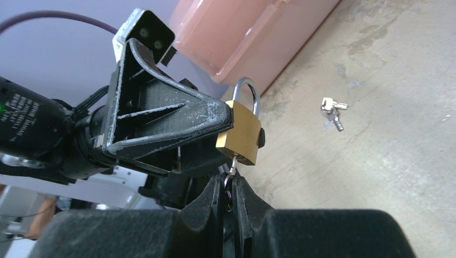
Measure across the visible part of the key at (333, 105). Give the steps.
Actual span ≈ 3.8 cm
Opposite edges: (321, 105), (348, 105)
Span in the image = 348 - 321 = 27 px
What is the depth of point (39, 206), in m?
0.976
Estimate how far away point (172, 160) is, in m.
0.198
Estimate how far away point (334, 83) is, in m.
0.371
